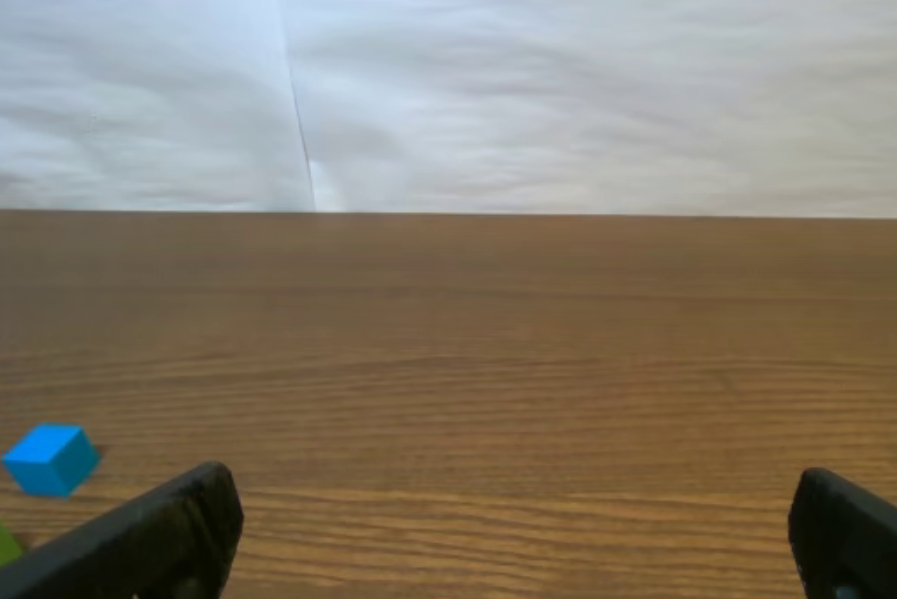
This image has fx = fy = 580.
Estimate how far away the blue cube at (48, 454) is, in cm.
30.2
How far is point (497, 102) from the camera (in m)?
0.571
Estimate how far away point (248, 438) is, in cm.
34.9
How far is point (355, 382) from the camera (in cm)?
39.4
